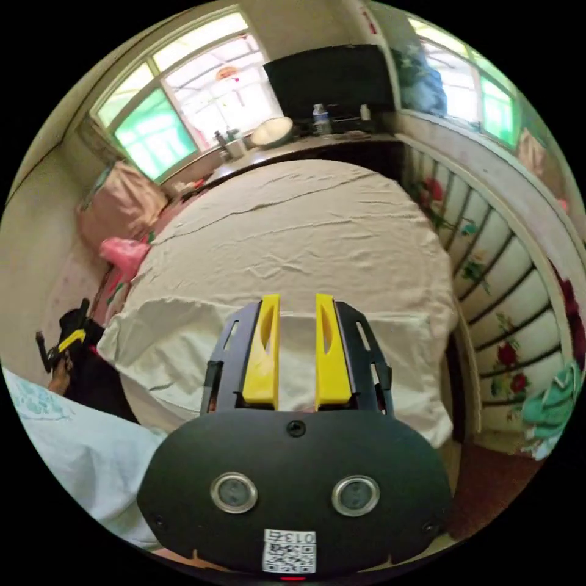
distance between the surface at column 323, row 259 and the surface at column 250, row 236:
238 mm
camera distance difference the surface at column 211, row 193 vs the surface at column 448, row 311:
533 mm
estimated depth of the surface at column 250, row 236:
470 mm
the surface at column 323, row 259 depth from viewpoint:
363 mm
